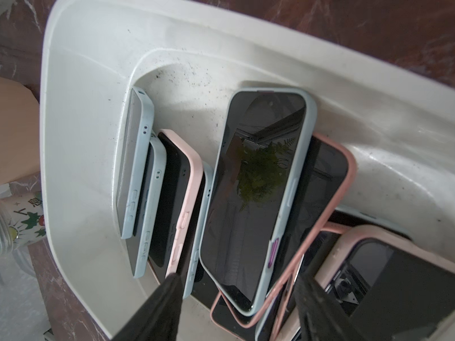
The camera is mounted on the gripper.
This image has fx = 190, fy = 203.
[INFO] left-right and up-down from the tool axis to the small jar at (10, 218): left: 0.36 m, then down: 0.11 m
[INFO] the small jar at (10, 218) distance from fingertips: 0.41 m
